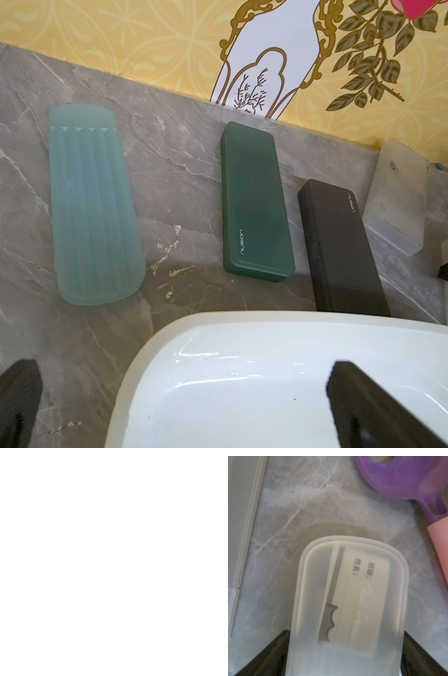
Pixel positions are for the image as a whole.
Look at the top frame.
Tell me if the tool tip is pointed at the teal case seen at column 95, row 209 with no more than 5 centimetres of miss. nope
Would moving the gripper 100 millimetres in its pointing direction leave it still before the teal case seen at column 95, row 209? yep
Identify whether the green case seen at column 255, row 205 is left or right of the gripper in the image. I'm going with right.
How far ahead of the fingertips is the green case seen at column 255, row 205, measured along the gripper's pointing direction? Roughly 242 millimetres ahead of the tips.
